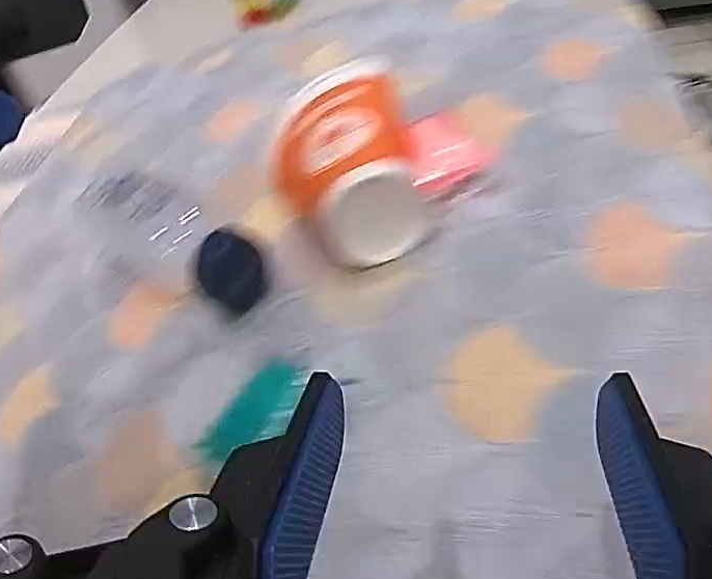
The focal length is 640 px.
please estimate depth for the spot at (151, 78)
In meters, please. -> 0.638 meters
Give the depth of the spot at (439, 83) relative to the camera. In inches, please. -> 16.9 inches
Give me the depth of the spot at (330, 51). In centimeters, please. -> 52.0 centimeters
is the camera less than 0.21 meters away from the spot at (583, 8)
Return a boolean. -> false
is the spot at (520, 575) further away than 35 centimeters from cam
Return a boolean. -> false
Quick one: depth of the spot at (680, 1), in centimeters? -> 111.1 centimeters
